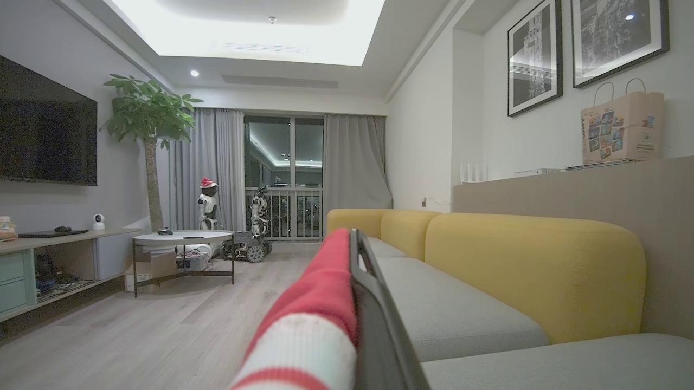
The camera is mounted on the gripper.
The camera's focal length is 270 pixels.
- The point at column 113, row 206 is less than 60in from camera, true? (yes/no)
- No.
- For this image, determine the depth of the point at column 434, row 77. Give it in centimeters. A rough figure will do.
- The point at column 434, row 77 has a depth from the camera of 254cm.
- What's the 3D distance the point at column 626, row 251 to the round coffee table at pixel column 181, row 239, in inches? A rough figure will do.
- As the crow flies, the point at column 626, row 251 to the round coffee table at pixel column 181, row 239 is 102in.
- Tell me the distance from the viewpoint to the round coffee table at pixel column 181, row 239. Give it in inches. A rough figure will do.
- The camera is separated from the round coffee table at pixel column 181, row 239 by 86in.
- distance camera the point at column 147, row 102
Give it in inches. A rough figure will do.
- From the lens, the point at column 147, row 102 is about 101in away.
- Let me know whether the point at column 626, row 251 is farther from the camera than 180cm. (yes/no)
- No.
